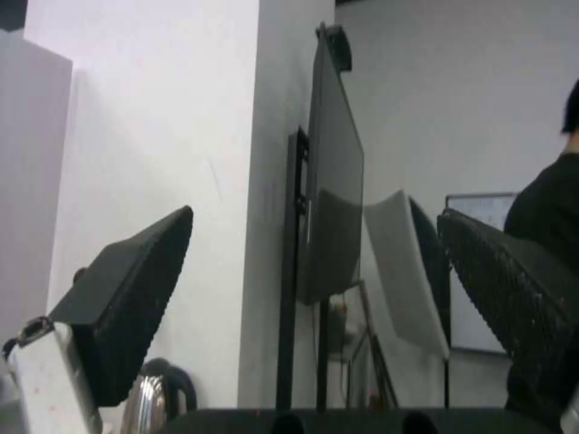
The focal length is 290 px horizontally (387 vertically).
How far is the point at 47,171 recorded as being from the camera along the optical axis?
3.635 ft

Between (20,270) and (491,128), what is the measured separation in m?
3.382

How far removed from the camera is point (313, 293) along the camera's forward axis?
86.7 cm

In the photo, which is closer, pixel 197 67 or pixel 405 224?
pixel 197 67

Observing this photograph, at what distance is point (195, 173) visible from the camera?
938mm

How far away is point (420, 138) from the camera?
288.1 cm

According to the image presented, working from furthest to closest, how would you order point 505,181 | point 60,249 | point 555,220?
point 505,181
point 60,249
point 555,220

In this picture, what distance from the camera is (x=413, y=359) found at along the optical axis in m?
2.773

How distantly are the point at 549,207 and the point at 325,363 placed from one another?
100.4 cm

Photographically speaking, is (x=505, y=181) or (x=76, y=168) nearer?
(x=76, y=168)

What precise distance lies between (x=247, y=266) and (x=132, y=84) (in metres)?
0.680

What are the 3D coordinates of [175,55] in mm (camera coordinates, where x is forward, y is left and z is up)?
(1007, 396, 409)

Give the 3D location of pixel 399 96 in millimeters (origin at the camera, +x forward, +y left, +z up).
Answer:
(3010, -1132, 906)

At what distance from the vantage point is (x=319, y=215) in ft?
2.950

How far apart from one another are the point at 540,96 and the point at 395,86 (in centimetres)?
124.7

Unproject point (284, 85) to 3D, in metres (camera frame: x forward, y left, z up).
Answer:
(1.059, 0.020, 0.347)

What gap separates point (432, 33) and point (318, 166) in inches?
114.07

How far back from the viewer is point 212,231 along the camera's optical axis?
0.900m

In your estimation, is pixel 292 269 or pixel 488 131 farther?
pixel 488 131

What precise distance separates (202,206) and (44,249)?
0.698 meters

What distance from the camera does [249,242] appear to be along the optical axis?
88.1 cm

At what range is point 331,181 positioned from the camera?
101.5 centimetres

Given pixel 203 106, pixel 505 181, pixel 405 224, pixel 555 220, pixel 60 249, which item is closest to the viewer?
pixel 555 220
